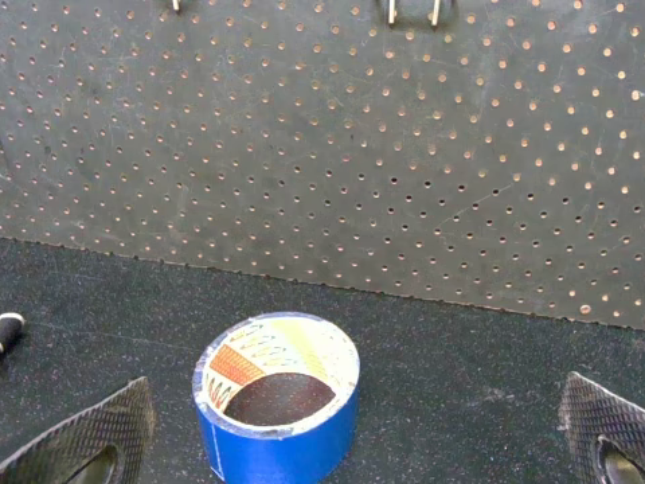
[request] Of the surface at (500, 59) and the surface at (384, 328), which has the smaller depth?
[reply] surface at (500, 59)
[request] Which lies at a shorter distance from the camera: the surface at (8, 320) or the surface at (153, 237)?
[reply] surface at (8, 320)
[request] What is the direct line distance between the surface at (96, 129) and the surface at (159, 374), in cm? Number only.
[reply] 21.5
